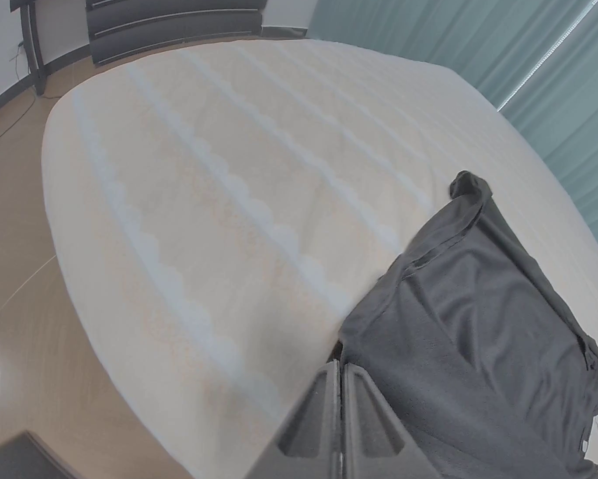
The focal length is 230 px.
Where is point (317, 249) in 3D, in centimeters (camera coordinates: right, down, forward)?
(1.3, 0.7, 16.7)

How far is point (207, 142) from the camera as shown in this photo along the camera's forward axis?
0.638ft

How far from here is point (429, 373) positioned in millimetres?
118

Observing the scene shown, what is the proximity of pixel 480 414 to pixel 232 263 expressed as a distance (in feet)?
0.696

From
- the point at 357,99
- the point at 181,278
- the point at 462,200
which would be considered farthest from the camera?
the point at 357,99

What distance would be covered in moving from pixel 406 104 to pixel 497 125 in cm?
58.0

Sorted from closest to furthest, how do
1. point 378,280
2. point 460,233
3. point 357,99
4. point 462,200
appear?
point 378,280
point 460,233
point 462,200
point 357,99

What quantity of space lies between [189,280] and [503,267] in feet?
1.064

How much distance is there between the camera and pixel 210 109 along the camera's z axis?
21.8cm

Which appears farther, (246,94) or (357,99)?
(357,99)

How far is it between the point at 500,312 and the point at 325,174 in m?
0.233

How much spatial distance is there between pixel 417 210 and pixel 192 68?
1.089 feet

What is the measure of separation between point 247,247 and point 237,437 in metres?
0.118

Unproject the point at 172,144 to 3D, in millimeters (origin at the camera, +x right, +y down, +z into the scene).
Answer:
(-113, -83, 185)

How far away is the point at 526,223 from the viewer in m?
0.288

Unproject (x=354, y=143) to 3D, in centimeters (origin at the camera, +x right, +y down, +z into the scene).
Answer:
(6.0, -11.1, 24.4)

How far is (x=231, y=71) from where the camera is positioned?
264 millimetres

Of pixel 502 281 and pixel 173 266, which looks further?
pixel 502 281

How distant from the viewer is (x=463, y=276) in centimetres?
17.1

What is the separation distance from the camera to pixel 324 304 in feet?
0.487

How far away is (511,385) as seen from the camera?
0.132 m

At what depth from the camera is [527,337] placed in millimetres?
165

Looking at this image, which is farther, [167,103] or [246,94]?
[246,94]
